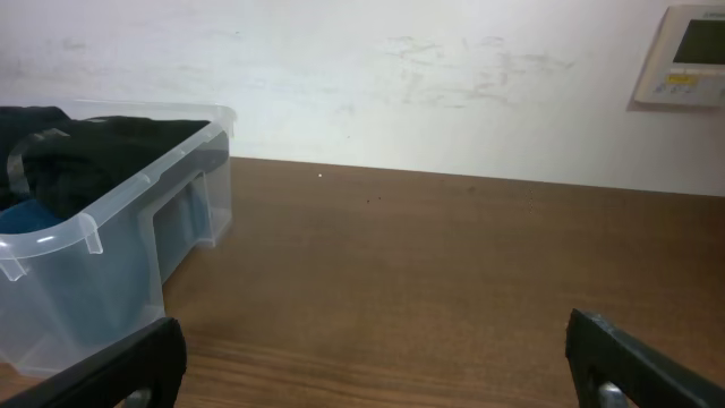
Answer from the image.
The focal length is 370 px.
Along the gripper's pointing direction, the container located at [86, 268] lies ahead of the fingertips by 121 millimeters.
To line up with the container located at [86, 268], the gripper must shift left.
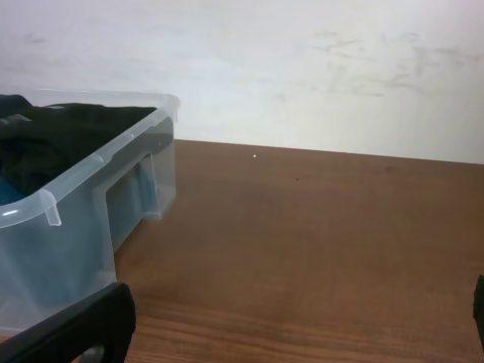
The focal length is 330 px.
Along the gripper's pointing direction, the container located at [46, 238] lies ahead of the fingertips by 121 millimeters.
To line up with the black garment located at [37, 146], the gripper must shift left.
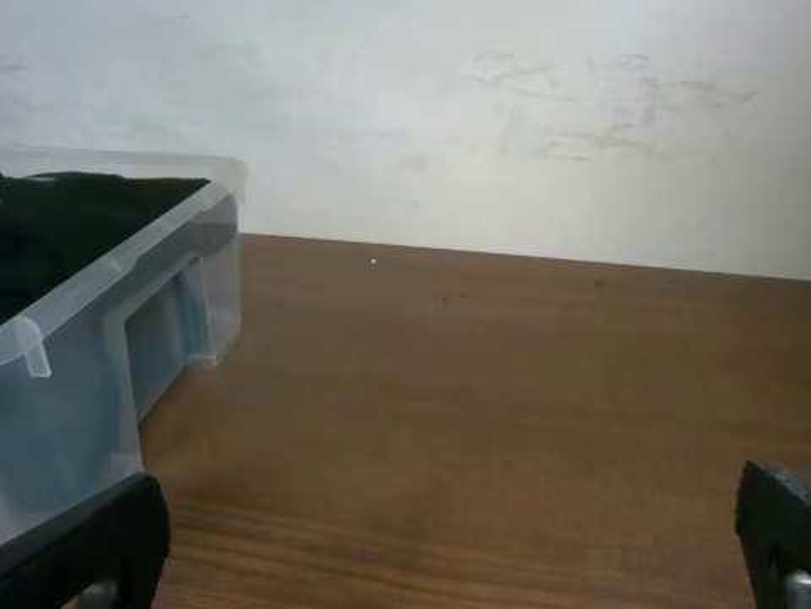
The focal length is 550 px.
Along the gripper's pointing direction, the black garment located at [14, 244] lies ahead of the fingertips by 172 millimeters.
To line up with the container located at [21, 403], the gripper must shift left.
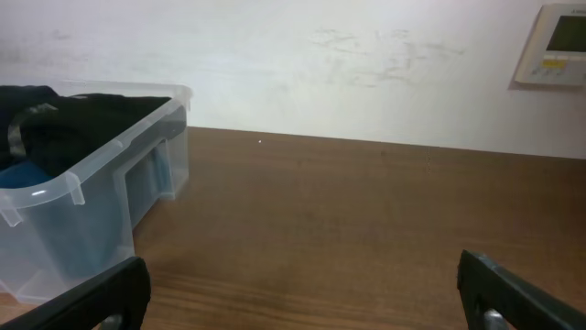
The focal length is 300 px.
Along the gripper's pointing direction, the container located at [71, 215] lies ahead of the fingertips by 122 millimeters.
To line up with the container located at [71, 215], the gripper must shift left.
